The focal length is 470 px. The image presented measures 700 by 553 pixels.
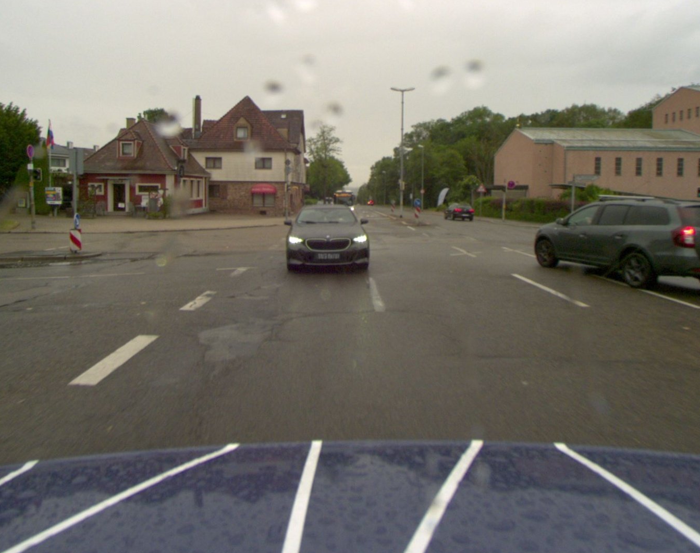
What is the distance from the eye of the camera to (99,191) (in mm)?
32948

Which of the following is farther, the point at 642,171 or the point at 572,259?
the point at 642,171

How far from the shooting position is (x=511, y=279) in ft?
32.3

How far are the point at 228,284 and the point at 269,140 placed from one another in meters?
35.2

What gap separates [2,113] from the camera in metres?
26.6

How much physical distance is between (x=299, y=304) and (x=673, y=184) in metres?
67.3

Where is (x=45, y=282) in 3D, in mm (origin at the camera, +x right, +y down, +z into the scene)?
(-6570, 119, 9888)

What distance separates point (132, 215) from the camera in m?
31.4

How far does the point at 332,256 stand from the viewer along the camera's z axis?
11400mm

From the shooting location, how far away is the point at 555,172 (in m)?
61.9

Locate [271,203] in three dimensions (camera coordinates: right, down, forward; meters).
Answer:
(-7.47, -6.86, 43.32)

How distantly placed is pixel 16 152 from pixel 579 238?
1197 inches

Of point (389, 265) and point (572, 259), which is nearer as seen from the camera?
point (572, 259)

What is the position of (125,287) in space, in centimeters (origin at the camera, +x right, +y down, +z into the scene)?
(-447, 21, 923)

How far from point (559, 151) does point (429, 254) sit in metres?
55.2

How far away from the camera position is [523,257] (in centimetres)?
1306

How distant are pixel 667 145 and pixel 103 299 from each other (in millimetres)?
68778

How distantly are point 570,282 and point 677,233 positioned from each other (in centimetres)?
210

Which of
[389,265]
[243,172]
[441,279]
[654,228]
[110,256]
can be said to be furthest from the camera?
[243,172]

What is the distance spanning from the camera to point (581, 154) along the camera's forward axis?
59.2m

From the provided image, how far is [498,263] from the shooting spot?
12.0 metres

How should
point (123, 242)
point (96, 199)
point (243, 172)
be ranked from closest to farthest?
point (123, 242) → point (96, 199) → point (243, 172)

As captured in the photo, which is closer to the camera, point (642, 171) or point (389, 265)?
point (389, 265)
